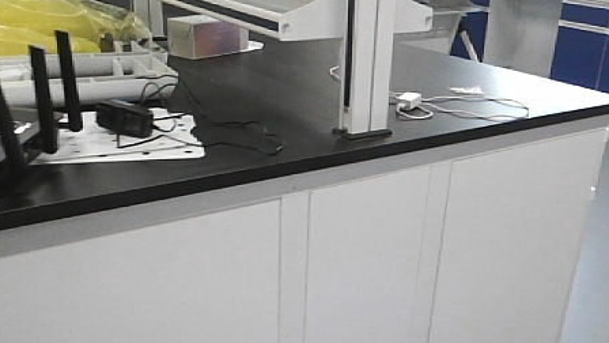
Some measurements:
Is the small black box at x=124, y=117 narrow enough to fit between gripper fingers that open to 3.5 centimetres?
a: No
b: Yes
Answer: a: No
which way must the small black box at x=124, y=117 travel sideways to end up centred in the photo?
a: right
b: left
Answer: a: right
